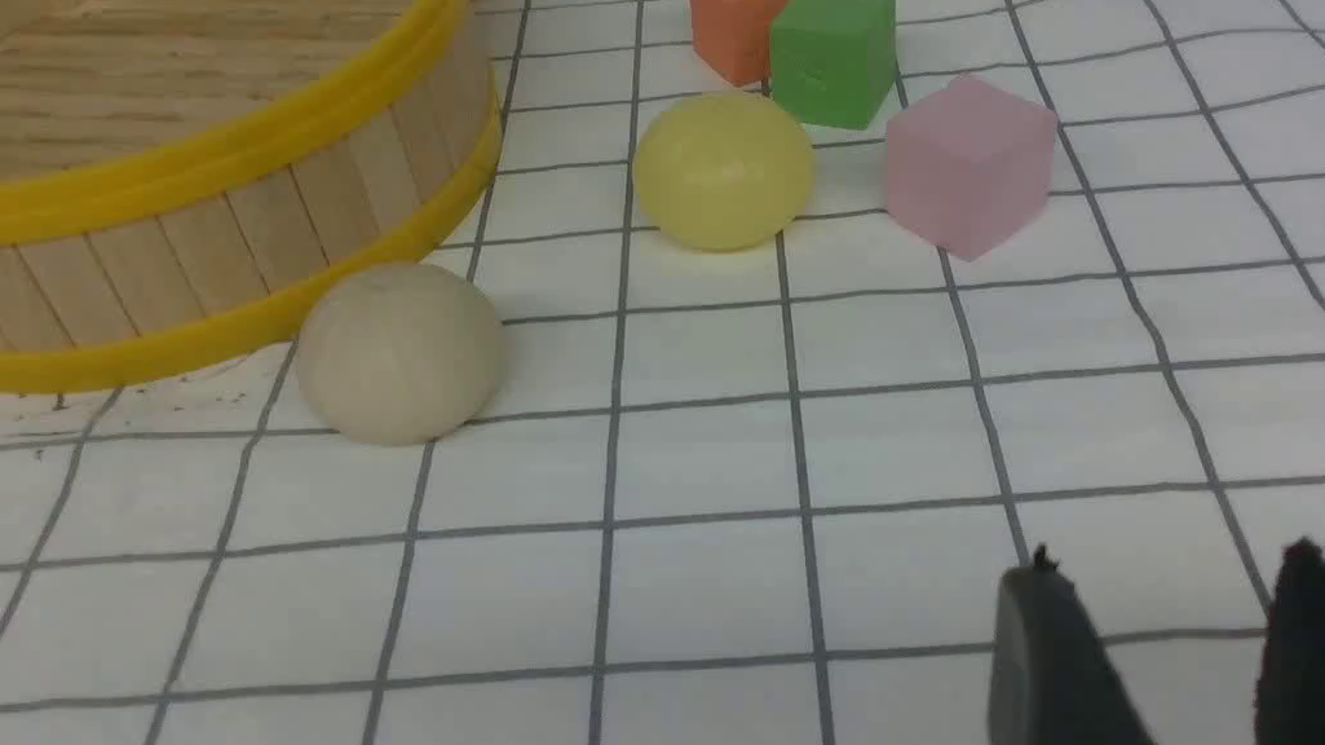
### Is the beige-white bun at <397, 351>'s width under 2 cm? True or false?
false

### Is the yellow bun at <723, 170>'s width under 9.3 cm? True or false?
true

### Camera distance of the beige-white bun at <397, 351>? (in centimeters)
29.8 cm

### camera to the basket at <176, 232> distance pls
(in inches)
12.5 in

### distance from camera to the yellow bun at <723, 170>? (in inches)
13.8 in

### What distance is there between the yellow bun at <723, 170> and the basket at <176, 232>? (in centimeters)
15.3 cm

